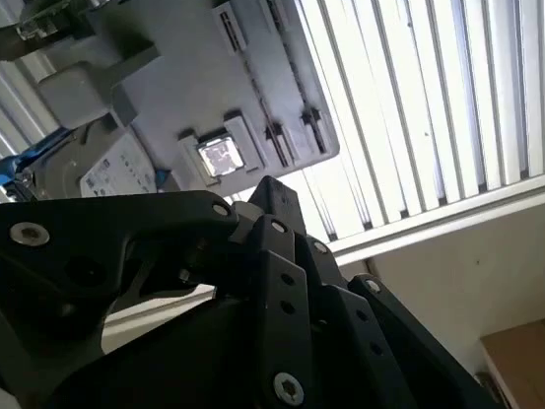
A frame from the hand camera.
The actual distance between the spot at pixel (x=32, y=401) and the spot at pixel (x=337, y=16) is close to 33 cm.
The photo places the spot at pixel (x=337, y=16) at a depth of 32 cm.
The segment joining the spot at pixel (x=227, y=21) and the spot at pixel (x=317, y=200) has a length of 19 cm.
The camera is separated from the spot at pixel (x=32, y=401) by 6 cm.
From the lens, the spot at pixel (x=362, y=302) is about 10 cm away.
The depth of the spot at pixel (x=227, y=21) is 29 cm.
From where the picture was taken, the spot at pixel (x=317, y=200) is about 41 cm away.
